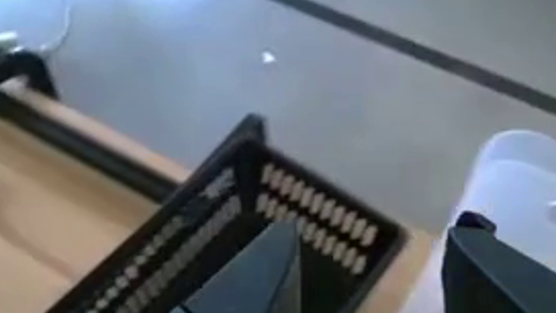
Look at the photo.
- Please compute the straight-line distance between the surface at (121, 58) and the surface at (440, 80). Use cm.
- 97.0 cm
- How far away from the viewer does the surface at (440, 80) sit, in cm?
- 199.9 cm
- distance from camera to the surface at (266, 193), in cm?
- 42.6 cm
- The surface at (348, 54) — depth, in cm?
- 206.7 cm
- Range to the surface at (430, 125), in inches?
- 73.7 in
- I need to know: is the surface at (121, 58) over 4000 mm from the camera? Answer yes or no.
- No
